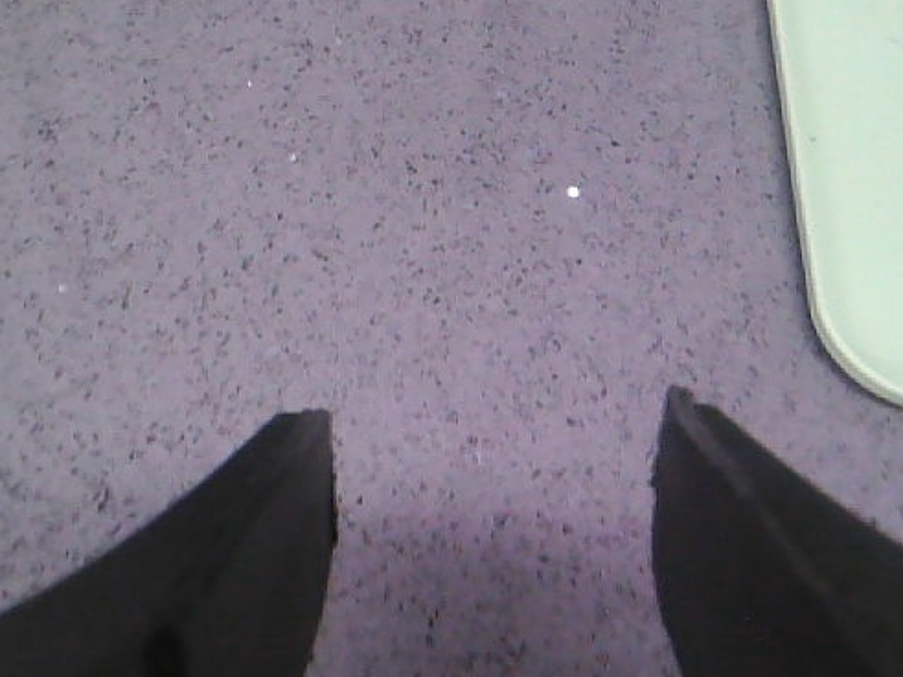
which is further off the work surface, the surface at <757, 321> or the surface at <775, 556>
the surface at <775, 556>
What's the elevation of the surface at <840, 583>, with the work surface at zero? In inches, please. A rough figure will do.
7 in
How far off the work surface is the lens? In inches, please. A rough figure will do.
10 in
